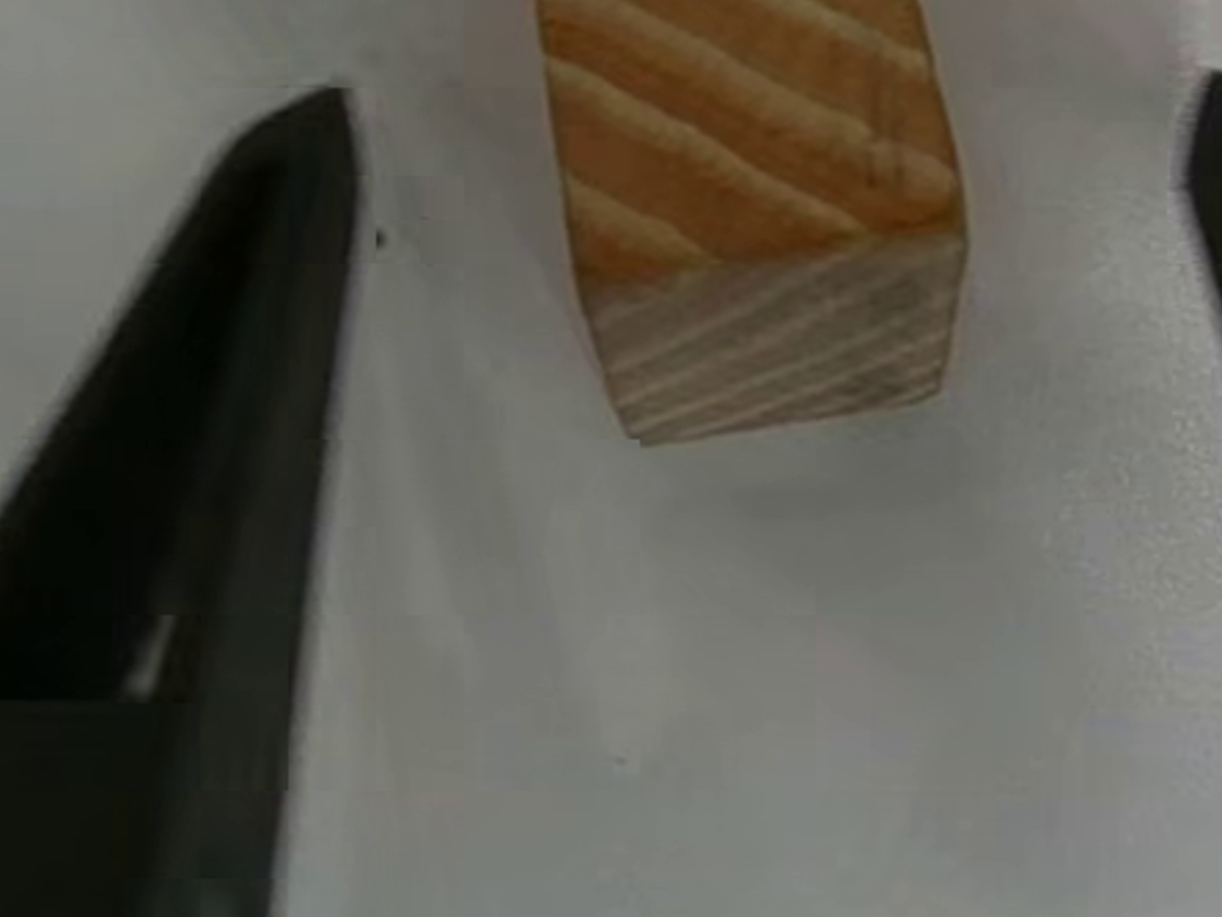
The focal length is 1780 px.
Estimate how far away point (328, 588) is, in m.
0.144
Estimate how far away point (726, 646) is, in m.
0.148
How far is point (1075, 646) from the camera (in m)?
0.150
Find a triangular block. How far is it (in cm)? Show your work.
Pixel: (742, 105)
Endpoints: (552, 141), (940, 81)
Size in the image = sqrt((940 - 552)^2 + (141 - 81)^2) = 393 px
Real size: about 2.5 cm
Distance from the camera = focal length * real size / size in the image = 1780 * 2.5 / 393 = 11.3 cm
